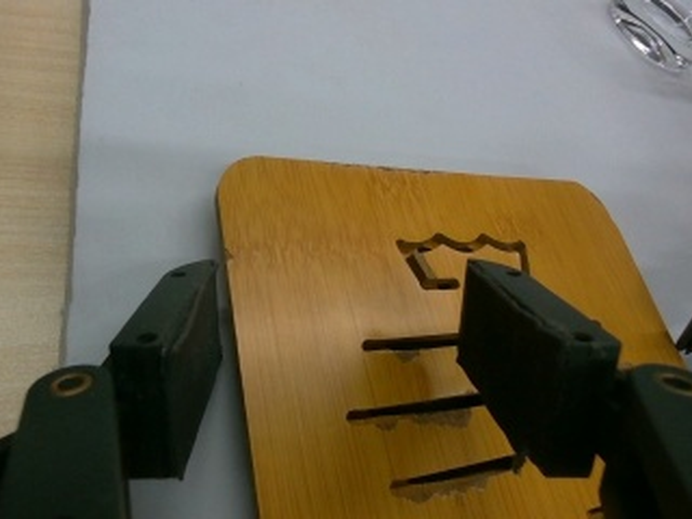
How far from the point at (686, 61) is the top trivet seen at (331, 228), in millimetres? ~292 millimetres.
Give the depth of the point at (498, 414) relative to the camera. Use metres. ~0.086 metres.
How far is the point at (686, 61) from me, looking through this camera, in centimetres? ~30.0 centimetres.
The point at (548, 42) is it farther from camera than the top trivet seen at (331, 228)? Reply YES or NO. YES.
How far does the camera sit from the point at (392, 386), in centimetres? ~9.6 centimetres.
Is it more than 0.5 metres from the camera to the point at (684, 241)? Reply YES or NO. NO.
